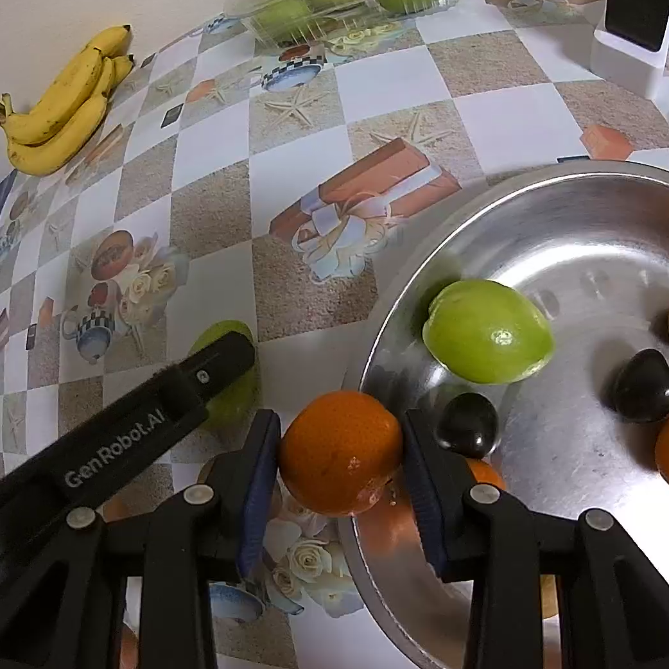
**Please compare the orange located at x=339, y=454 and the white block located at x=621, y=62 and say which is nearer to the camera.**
the orange

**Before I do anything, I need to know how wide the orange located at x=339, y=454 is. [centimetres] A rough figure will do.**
3 centimetres

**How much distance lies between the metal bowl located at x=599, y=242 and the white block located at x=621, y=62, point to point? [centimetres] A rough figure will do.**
13 centimetres

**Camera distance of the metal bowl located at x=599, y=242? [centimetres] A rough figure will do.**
15 centimetres

